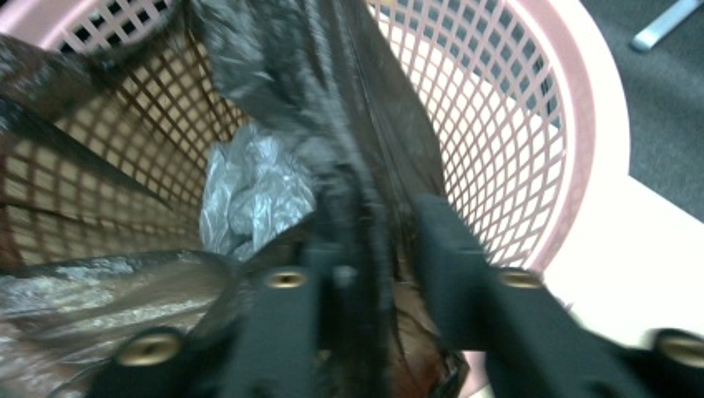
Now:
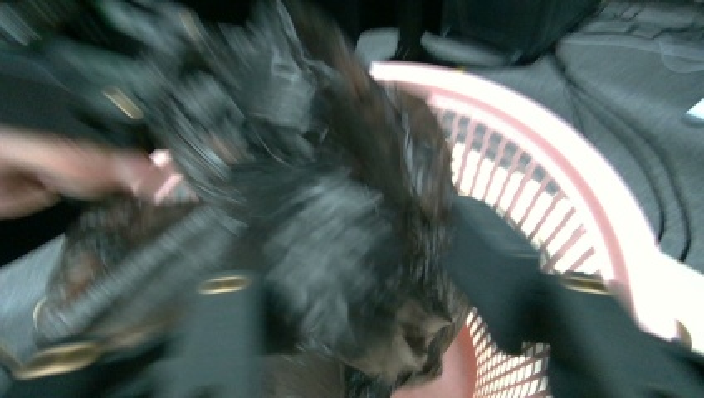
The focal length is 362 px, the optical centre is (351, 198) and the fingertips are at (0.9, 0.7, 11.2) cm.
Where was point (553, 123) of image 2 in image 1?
out of view
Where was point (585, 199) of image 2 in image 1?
[560, 61]
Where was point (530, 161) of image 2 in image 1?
[511, 20]
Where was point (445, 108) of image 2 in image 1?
out of view
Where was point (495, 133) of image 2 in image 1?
out of view
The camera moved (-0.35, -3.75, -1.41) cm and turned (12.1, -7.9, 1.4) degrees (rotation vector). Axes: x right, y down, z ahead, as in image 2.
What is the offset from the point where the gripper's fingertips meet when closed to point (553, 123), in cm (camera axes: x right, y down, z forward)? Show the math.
Match in image 1: out of view, so can't triangulate
Estimated depth: about 19.6 cm
Right of the camera = (x - centre x) * depth / focal length = (553 - 351) * 19.6 / 362 = 10.9 cm
Down from the camera = (y - centre y) * depth / focal length = (123 - 198) * 19.6 / 362 = -4.1 cm
From the fingertips = (right, down, depth) - fingertips = (10.9, -4.1, 19.6) - (0.9, 0.7, 11.2) = (10.0, -4.8, 8.4) cm
Would the fingertips close on that exact spot? no
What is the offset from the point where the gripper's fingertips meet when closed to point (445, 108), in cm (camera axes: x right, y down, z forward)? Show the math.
Match in image 1: out of view, so can't triangulate
Estimated depth: about 24.6 cm
Right of the camera = (x - centre x) * depth / focal length = (445 - 351) * 24.6 / 362 = 6.4 cm
Down from the camera = (y - centre y) * depth / focal length = (108 - 198) * 24.6 / 362 = -6.1 cm
From the fingertips = (right, down, depth) - fingertips = (6.4, -6.1, 24.6) - (0.9, 0.7, 11.2) = (5.5, -6.8, 13.4) cm
Would the fingertips close on that exact spot? no
